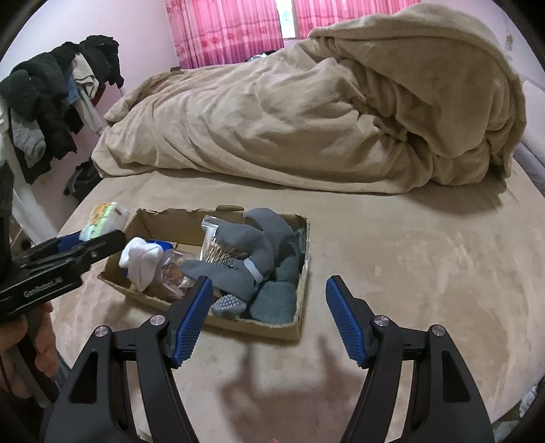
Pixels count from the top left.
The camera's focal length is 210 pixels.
Q1. What distance is point (205, 99) from the camera at, in metres? Round it.
A1. 0.38 metres

Q2. Quick one: depth of the rumpled beige duvet at (306, 112), in metres? Round it.
A2. 0.29 metres

Q3. What distance is the bed at (425, 272) from the camera at, in metres? Round it.
A3. 0.22 metres

Q4. the depth at the white sock at (141, 258), in metres? Round it.
A4. 0.20 metres

Q5. Say the depth of point (287, 171). Measure in metres. Round it.
A5. 0.36 metres

